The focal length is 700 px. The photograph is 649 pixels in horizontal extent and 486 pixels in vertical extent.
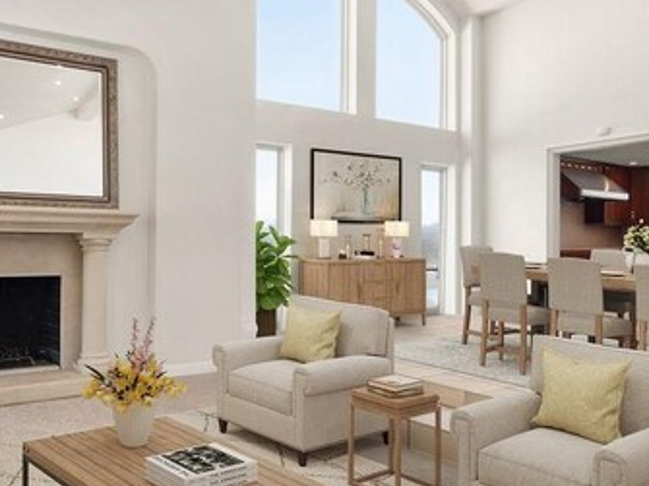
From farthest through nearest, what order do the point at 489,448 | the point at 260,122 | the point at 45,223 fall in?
1. the point at 260,122
2. the point at 45,223
3. the point at 489,448

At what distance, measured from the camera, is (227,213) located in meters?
6.37

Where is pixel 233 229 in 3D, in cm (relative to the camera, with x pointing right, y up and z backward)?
(-85, 12, -641)

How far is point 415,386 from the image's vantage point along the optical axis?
11.7ft

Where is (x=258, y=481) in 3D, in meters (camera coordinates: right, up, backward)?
(-0.25, -0.88, -2.55)

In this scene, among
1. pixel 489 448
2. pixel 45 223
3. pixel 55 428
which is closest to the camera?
pixel 489 448

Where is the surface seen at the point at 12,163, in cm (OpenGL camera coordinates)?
(-245, 63, -526)

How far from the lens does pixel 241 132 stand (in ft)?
21.2

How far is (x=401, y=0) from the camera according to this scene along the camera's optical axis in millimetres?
9342

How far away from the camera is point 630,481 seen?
2.64 meters

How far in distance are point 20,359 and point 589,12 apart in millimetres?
7203

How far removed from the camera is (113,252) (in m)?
5.78

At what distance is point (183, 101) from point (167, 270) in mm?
1486

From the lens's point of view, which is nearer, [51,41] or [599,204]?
[51,41]

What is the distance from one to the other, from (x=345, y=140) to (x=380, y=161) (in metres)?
0.62

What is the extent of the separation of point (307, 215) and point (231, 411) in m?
3.99

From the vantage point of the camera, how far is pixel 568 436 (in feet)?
10.3

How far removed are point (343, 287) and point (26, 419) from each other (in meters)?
3.94

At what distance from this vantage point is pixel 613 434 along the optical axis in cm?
307

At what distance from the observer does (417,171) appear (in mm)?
9280

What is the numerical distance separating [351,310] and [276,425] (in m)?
0.92

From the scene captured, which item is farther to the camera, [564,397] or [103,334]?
[103,334]
